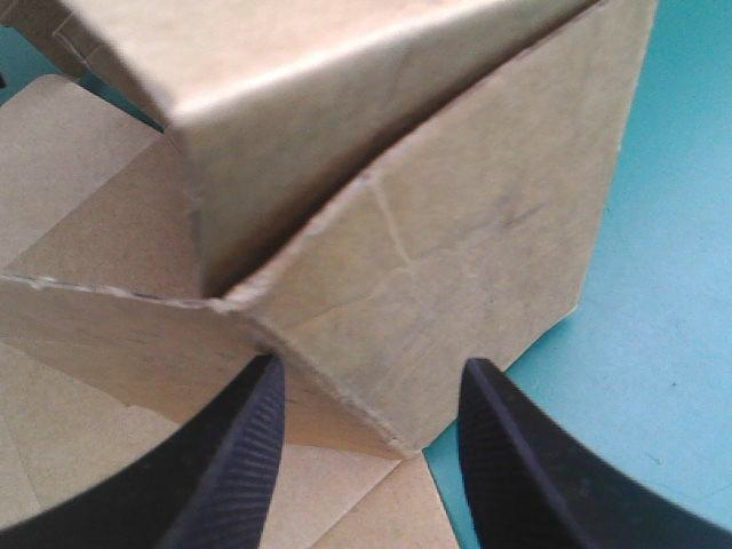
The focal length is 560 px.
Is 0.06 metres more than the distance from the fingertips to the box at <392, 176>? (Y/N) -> Y
